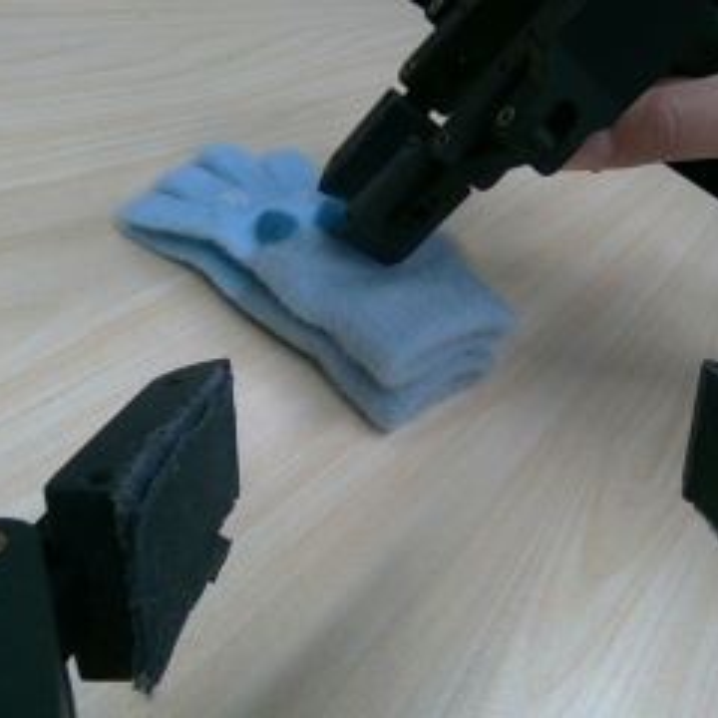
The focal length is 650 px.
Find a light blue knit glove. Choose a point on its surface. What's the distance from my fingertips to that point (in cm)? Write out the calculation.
Where the fingertips would meet: pixel (462, 402), depth: about 11.4 cm
Light blue knit glove: pixel (372, 306), depth: about 19.4 cm
Forward = object depth - fingertip depth = 19.4 - 11.4 = 8.0 cm
Right of the fingertips: about -2.0 cm
Down from the fingertips: about -2.3 cm
Distance = sqrt(forward^2 + right^2 + down^2) = sqrt(8.0^2 + (-2.0)^2 + (-2.3)^2) = 8.6 cm
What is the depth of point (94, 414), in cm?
17.0
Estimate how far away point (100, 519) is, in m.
0.064
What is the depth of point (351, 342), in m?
0.190
